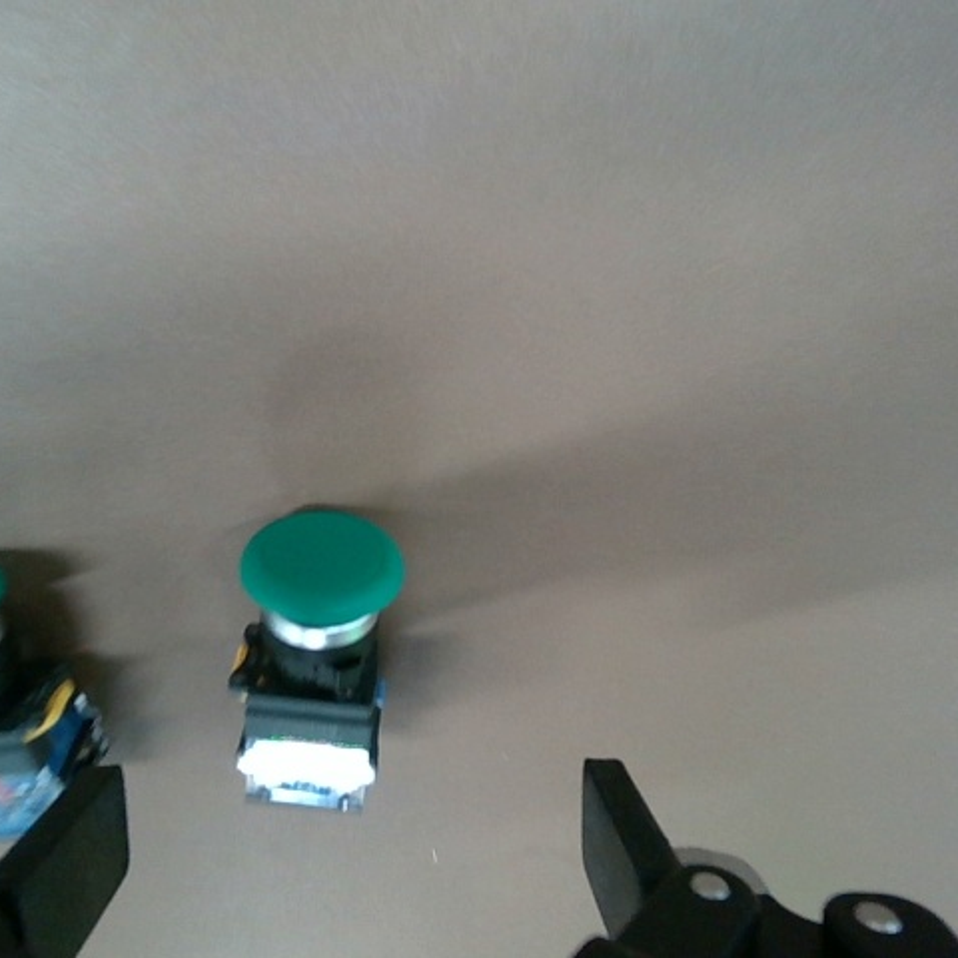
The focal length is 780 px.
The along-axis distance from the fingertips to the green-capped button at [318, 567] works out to 18 millimeters.
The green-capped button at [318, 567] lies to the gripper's left.
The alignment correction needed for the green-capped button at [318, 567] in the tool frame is 10 millimeters left and 42 millimeters up.
